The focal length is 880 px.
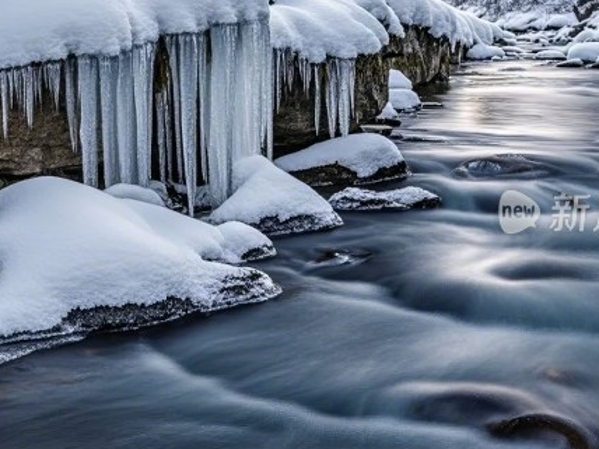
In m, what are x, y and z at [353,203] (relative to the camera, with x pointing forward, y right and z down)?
(6.27, 0.38, -0.15)

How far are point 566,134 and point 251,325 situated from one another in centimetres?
615

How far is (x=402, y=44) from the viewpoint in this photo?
35.1 ft

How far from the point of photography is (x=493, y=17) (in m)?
37.5

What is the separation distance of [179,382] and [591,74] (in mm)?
14373

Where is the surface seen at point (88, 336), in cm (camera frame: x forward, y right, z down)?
(395, -96, 51)

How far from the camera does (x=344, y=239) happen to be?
565cm

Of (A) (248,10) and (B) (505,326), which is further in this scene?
(A) (248,10)

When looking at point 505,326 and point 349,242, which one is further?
point 349,242

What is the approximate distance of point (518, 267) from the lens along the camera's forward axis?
5.18m

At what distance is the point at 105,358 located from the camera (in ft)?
12.4

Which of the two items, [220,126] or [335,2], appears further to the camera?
[335,2]

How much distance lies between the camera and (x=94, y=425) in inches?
131

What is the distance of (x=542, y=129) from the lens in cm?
984

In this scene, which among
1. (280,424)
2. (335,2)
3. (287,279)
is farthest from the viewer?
(335,2)

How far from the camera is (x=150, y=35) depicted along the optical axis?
5219mm

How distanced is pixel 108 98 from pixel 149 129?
0.42 metres

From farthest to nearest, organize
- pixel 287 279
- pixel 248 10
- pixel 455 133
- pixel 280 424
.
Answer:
pixel 455 133, pixel 248 10, pixel 287 279, pixel 280 424

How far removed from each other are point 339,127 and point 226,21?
6.06ft

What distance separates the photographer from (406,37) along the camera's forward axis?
39.1ft

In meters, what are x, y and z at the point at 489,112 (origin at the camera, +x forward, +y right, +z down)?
(11.12, 2.36, -1.40)

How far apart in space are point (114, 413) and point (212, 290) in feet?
3.44

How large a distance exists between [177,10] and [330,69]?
69.0 inches
